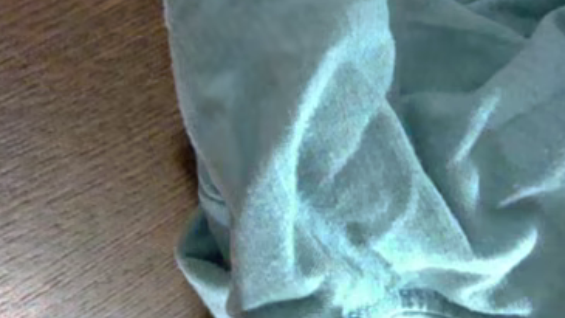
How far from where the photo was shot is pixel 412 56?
124 mm

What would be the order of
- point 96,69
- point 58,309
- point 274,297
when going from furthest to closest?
point 58,309
point 96,69
point 274,297

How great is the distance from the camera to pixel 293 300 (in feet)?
0.29

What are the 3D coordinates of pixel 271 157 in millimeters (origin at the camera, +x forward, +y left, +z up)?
(86, 2, 0)

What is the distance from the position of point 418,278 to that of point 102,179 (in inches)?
3.05

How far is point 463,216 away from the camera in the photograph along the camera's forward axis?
0.10m

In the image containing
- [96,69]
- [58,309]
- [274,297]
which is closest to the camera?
[274,297]

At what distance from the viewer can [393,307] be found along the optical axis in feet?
0.35

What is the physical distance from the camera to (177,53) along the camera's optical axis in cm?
9.9

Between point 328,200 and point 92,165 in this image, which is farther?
point 92,165

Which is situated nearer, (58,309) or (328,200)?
(328,200)

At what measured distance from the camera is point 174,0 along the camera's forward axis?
10.0cm

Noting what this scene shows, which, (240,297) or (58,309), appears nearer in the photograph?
(240,297)

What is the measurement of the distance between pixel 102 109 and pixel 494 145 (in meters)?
0.09

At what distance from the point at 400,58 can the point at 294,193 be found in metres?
0.05

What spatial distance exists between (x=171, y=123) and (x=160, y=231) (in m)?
0.03

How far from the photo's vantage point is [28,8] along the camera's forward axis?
0.332 ft

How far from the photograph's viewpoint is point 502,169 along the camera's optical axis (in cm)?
10.6

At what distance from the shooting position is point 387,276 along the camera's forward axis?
10.0cm

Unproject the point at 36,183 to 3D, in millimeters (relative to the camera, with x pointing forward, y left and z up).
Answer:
(117, 57, -6)

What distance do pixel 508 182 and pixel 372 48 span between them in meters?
0.04

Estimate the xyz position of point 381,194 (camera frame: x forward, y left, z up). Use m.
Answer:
(0.095, -0.019, -0.007)
